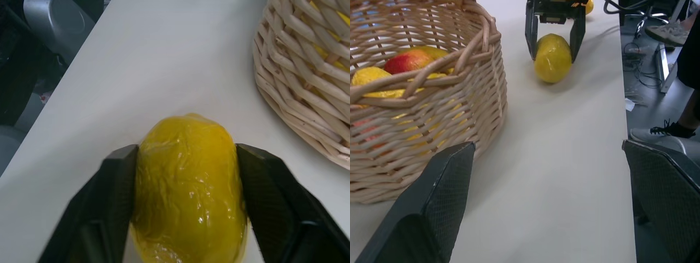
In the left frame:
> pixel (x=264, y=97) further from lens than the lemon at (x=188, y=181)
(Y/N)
Y
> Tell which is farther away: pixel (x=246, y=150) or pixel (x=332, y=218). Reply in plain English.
Probably pixel (x=246, y=150).
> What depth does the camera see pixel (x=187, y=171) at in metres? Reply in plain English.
Somewhere near 0.075 meters.
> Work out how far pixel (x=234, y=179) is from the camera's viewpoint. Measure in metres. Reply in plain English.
The depth is 0.082 meters.
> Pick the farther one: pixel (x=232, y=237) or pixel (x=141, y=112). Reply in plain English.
Pixel (x=141, y=112) sits farther back.
